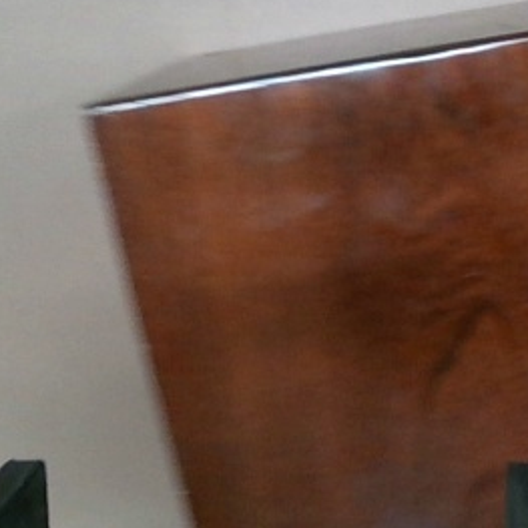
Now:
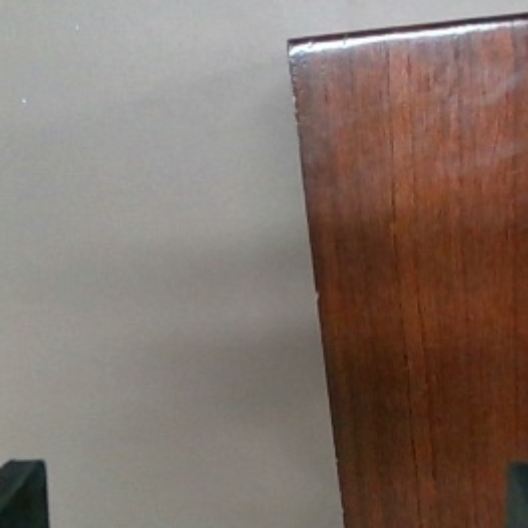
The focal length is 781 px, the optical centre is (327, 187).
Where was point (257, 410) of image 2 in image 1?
hidden
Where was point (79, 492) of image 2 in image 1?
hidden
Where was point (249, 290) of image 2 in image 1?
hidden
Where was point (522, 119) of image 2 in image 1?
[326, 172]
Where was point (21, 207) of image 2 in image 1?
out of view
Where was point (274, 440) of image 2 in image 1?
hidden
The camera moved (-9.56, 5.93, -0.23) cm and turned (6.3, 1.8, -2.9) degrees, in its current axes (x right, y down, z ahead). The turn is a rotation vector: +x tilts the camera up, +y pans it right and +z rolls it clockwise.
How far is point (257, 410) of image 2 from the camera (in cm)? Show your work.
Match in image 1: hidden, so can't triangulate
Depth ~ 57.3 cm
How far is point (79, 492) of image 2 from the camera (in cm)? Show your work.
Match in image 1: hidden, so can't triangulate
Depth ~ 58.4 cm
